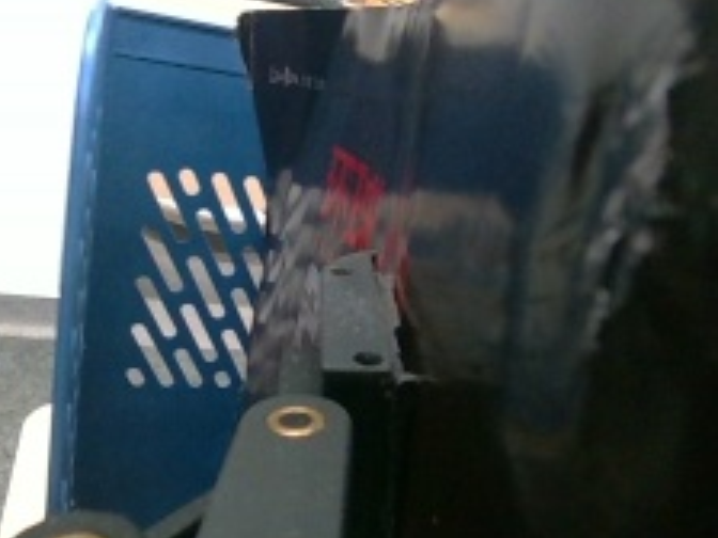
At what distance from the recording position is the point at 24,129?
138.5cm

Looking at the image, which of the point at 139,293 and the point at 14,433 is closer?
the point at 139,293

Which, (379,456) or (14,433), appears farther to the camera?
(14,433)

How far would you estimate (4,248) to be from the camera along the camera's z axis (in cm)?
148.3

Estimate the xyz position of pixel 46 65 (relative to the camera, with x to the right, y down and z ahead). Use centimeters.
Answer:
(-61.6, -40.1, 134.1)

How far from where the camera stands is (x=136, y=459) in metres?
0.268

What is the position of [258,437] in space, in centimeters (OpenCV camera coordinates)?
(-1.0, 1.7, 7.0)

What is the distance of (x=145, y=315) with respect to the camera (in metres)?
0.243

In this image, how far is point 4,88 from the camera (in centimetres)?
133.6

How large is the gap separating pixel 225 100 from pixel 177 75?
0.017 metres

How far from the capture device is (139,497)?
276 millimetres

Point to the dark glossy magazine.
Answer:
(677,286)

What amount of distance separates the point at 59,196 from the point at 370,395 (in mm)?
1539

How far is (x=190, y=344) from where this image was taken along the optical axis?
0.254 meters

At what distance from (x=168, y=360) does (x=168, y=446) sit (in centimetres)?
4.1

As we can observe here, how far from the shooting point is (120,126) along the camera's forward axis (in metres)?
0.211

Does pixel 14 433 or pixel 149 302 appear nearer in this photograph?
pixel 149 302

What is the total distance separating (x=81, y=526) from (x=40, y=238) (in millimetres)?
1592
